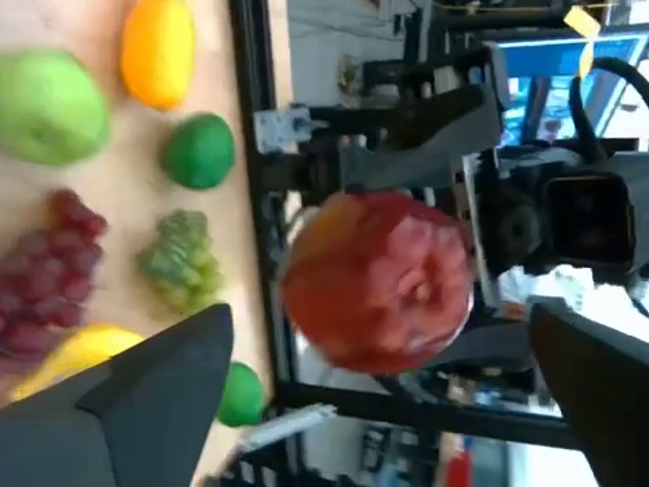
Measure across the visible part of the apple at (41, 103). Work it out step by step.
Actual span ≈ 6.8 cm
Opposite edges: (41, 49), (41, 163)
Span in the image = 163 - 49 = 114 px
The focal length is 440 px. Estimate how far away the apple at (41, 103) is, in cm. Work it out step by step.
Depth = focal length * actual span / span in the image = 440 * 6.8 / 114 = 26.2 cm
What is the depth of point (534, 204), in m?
0.221
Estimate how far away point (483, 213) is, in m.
0.231
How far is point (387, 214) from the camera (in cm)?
16.1
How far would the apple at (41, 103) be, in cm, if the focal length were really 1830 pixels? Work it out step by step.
Depth = focal length * actual span / span in the image = 1830 * 6.8 / 114 = 109.2 cm
